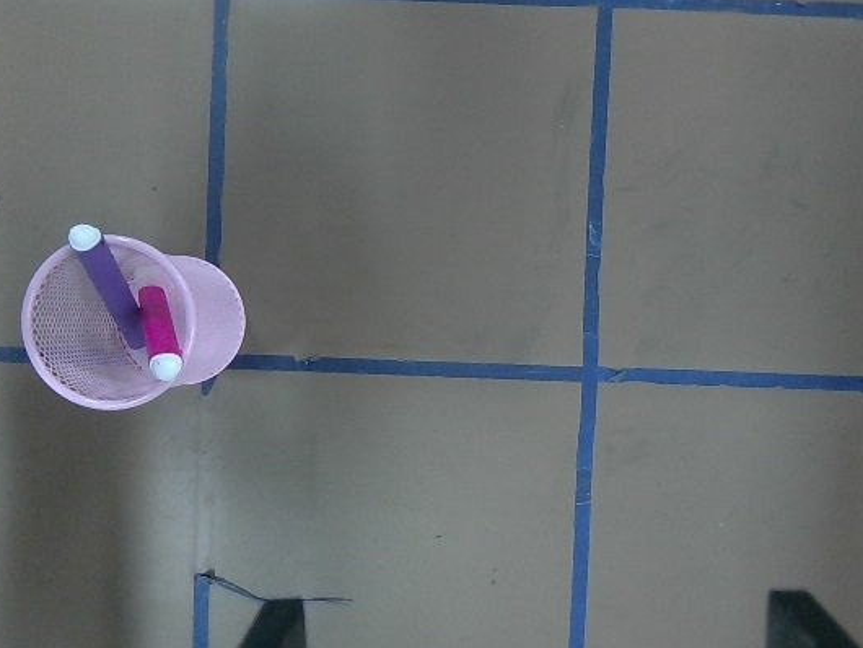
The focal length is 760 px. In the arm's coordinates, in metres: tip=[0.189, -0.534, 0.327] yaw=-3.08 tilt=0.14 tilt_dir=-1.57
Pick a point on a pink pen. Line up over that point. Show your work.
Pink pen: at (155, 315)
Where the gripper would land: (492, 439)
Gap right in the picture ≈ -0.176 m
Gap up in the picture ≈ 0.080 m
Picture right, in the arm's axes = (cos(yaw), sin(yaw)) = (cos(-3.08), sin(-3.08)) = (-0.998, -0.062)
Picture up, in the arm's axes = (-sin(yaw), cos(yaw)) = (0.062, -0.998)
Move = gap right * picture right + gap up * picture up = -0.176 * (-0.998, -0.062) + 0.080 * (0.062, -0.998) = (0.181, -0.069) m
New position = tip + move = (0.189, -0.534) + (0.181, -0.069) = (0.370, -0.603) m
Length of the move = sqrt(0.181^2 + (-0.069)^2) = 0.194 m
Lined up before moving (within 0.02 m)? 0.194 >= 0.02, so no
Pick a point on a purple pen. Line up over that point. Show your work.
Purple pen: at (87, 241)
Where the gripper would land: (492, 439)
Gap right in the picture ≈ -0.187 m
Gap up in the picture ≈ 0.111 m
Picture right, in the arm's axes = (cos(yaw), sin(yaw)) = (cos(-3.08), sin(-3.08)) = (-0.998, -0.062)
Picture up, in the arm's axes = (-sin(yaw), cos(yaw)) = (0.062, -0.998)
Move = gap right * picture right + gap up * picture up = -0.187 * (-0.998, -0.062) + 0.111 * (0.062, -0.998) = (0.194, -0.099) m
New position = tip + move = (0.189, -0.534) + (0.194, -0.099) = (0.383, -0.633) m
Length of the move = sqrt(0.194^2 + (-0.099)^2) = 0.218 m
Lined up before moving (within 0.02 m)? 0.218 >= 0.02, so no
